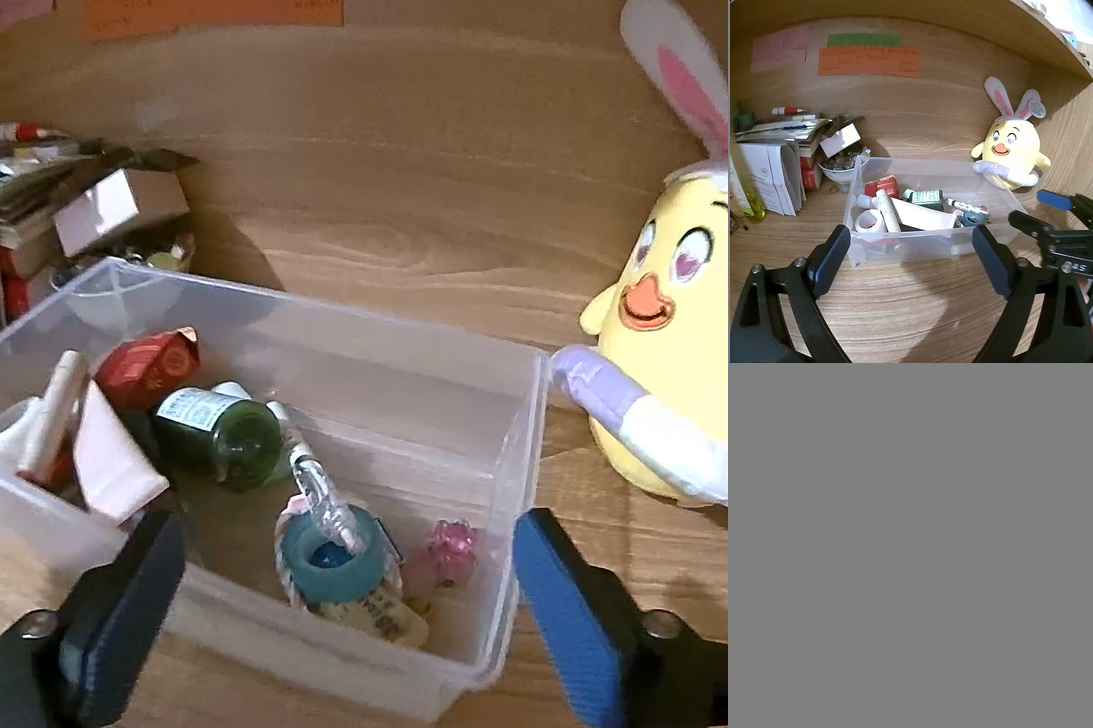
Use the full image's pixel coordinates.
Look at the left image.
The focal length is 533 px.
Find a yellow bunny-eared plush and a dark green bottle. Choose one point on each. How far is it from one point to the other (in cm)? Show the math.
Yellow bunny-eared plush: at (726, 361), depth ≈ 18.1 cm
Dark green bottle: at (223, 435), depth ≈ 22.1 cm
Gap across the image ≈ 21.4 cm
Depth gap = 22.1 - 18.1 = 4.0 cm
Total distance = sqrt(gap across the image^2 + depth gap^2) = sqrt(21.4^2 + 4.0^2) = 21.8 cm
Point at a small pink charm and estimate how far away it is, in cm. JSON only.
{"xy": [451, 542], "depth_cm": 23.0}
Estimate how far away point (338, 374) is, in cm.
28.3
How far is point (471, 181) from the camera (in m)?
0.316
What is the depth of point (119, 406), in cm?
25.9
